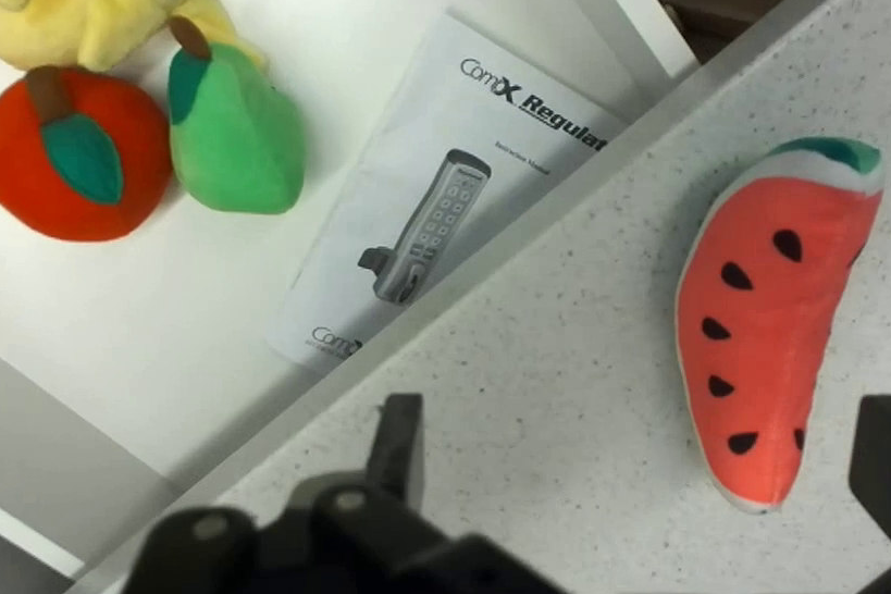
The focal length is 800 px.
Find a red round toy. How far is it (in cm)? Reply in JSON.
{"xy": [74, 155], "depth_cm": 34.3}
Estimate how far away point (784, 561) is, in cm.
36.3
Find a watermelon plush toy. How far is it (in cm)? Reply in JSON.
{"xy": [755, 330], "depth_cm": 25.5}
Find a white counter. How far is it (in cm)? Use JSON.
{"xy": [544, 360], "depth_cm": 30.6}
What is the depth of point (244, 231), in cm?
43.6
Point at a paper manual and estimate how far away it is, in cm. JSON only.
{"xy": [444, 188], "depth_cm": 43.1}
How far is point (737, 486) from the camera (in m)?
0.280
